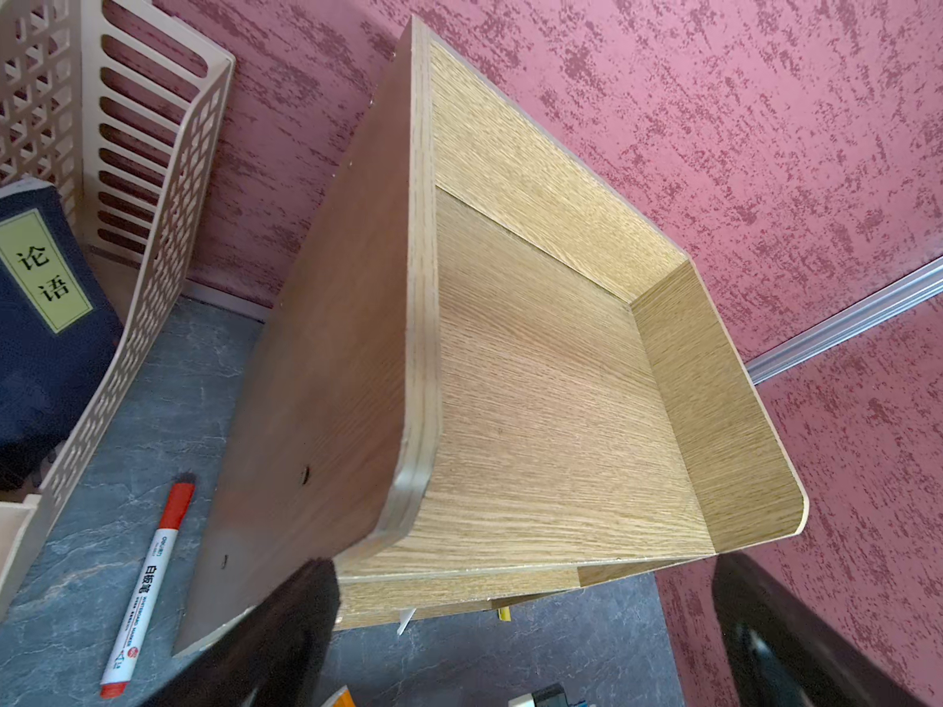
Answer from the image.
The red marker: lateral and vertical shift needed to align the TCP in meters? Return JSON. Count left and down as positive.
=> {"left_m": 0.304, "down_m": 0.228}
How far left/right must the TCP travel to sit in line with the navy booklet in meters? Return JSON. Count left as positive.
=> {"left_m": 0.361}
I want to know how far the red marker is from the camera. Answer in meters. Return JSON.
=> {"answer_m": 0.308}
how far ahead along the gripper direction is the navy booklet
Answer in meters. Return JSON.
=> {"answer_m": 0.226}
